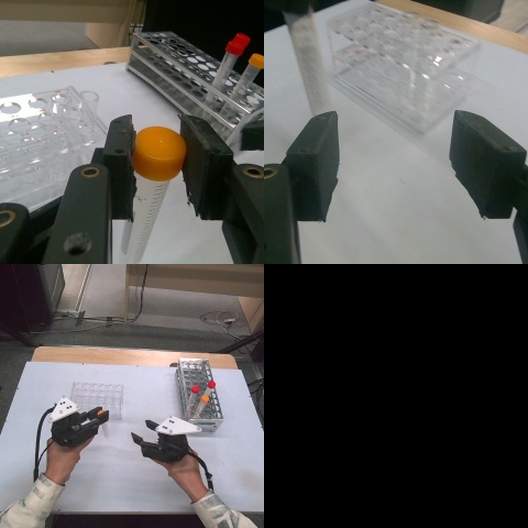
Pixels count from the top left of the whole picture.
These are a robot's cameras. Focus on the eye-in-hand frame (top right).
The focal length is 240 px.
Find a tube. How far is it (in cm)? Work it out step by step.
Location: (307, 66)
Endpoints: (298, 64), (321, 58)
Size in pixels = sqrt((321 - 298)^2 + (64 - 58)^2) = 24 px
Real size: about 1.6 cm
Distance = focal length * real size / size in pixels = 240 * 1.6 / 24 = 16.0 cm
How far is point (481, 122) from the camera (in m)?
0.092
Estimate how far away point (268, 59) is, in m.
0.361
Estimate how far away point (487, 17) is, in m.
1.658
